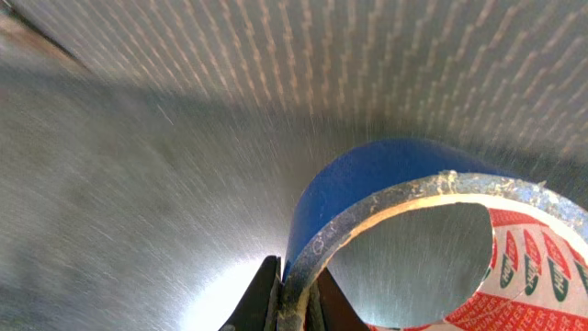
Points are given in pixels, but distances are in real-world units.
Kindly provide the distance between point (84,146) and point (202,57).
127 mm.
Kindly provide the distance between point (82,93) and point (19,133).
64 mm.
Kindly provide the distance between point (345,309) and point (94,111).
260 mm.
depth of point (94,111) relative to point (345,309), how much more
176 mm.
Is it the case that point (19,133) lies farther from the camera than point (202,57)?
Yep.
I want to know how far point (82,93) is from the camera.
247 mm.
